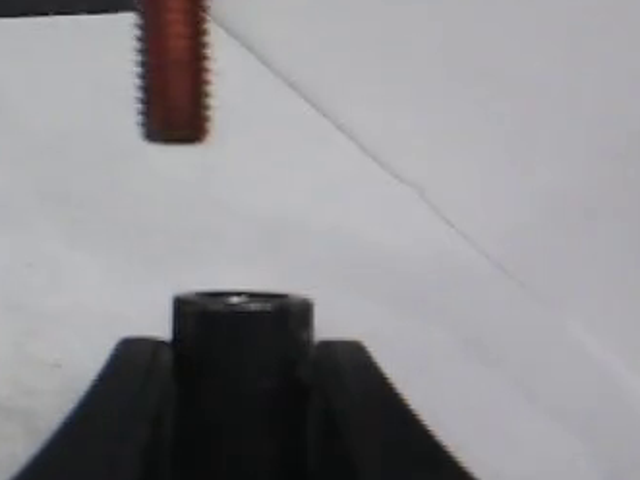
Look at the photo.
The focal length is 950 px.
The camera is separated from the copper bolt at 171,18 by 10.8 centimeters.
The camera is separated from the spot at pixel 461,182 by 82.4 centimeters.
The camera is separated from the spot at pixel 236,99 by 80.4 centimeters.
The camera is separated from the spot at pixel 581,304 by 80.5 centimeters.
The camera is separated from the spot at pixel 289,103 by 85.1 centimeters.
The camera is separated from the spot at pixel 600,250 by 78.4 centimeters.
